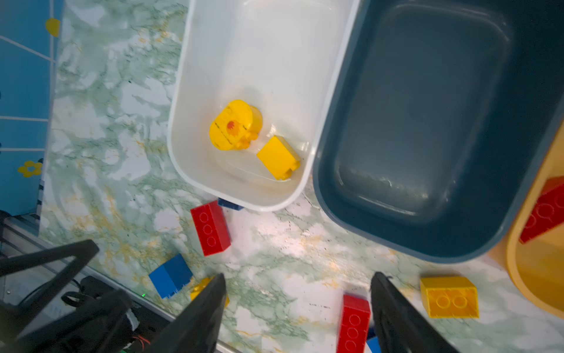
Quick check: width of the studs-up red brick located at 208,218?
My estimate is 0.04 metres.
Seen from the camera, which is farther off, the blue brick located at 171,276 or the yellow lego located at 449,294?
The more distant is the blue brick.
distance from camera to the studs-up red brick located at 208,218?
Its depth is about 0.27 metres.
